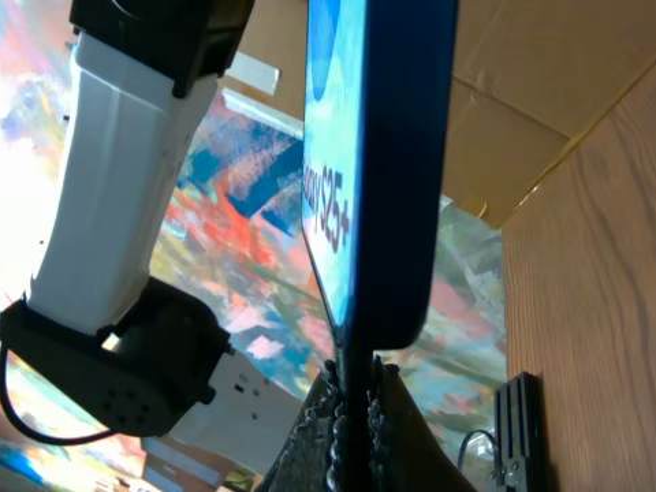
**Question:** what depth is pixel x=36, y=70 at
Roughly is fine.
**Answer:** It's roughly 93 centimetres from the lens.

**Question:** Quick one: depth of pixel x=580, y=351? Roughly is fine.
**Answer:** Estimated at 48 centimetres.

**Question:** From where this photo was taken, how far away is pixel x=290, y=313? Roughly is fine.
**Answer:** Depth: 122 centimetres.

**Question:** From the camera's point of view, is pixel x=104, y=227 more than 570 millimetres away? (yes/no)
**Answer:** no

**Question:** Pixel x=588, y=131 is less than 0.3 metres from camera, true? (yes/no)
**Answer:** no

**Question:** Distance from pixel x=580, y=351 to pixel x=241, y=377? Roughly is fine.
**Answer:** Estimated: 37 centimetres.

